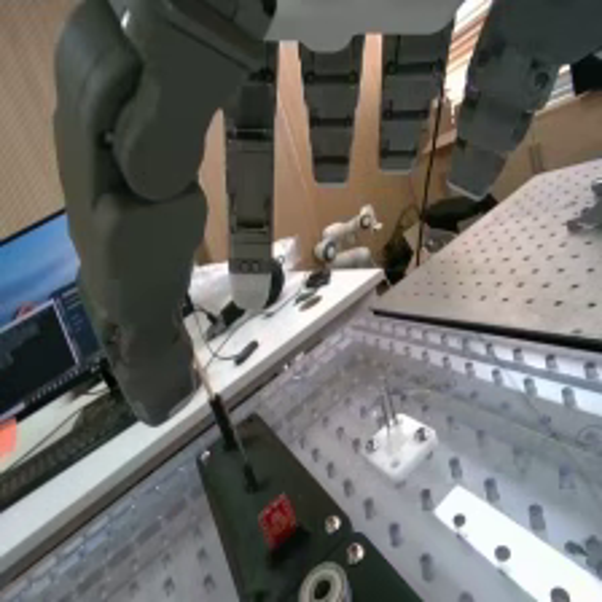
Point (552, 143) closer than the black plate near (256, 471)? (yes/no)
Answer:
no
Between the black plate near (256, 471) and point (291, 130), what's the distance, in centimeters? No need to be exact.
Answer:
279cm
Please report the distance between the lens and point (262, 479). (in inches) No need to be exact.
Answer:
11in
